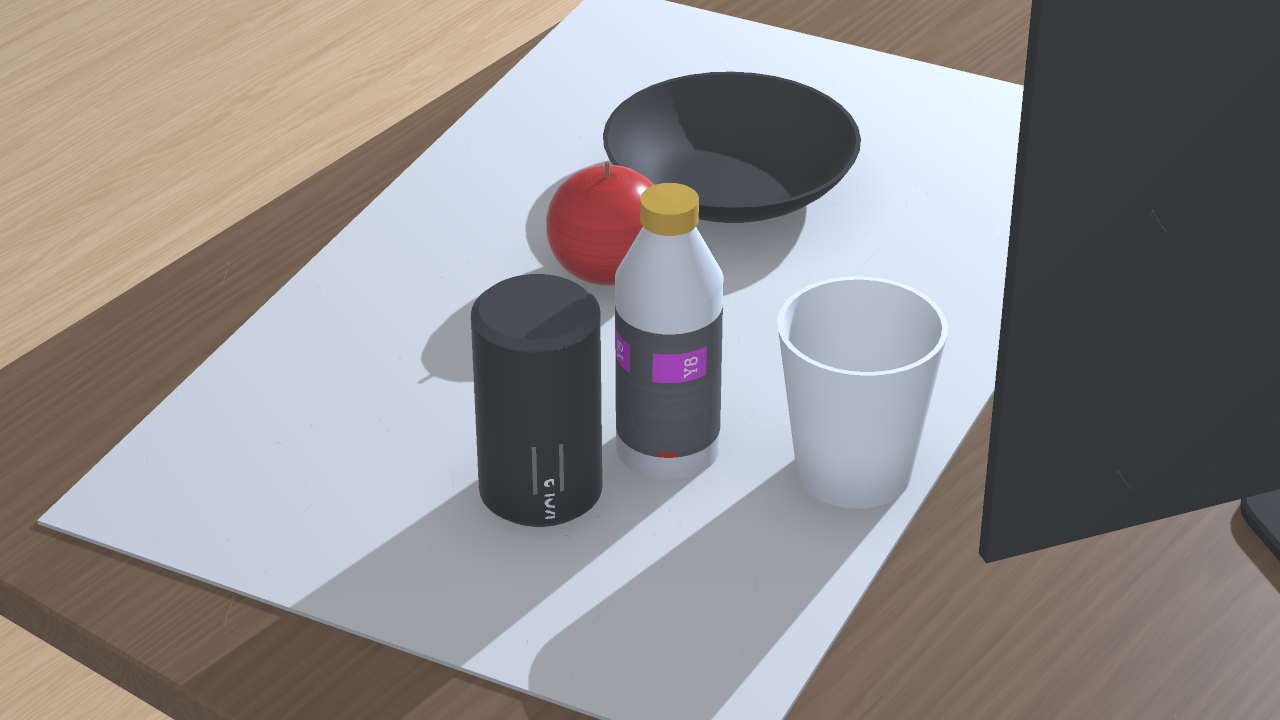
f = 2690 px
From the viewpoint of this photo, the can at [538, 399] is 136 cm away.
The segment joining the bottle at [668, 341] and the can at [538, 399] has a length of 8 cm.
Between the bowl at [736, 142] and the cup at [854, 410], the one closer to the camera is the cup.
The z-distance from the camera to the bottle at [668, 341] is 140 cm.
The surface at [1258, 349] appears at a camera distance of 126 cm.
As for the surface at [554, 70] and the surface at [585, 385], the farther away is the surface at [554, 70].
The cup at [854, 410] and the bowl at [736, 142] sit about 38 cm from each other.
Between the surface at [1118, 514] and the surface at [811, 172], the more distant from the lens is the surface at [811, 172].
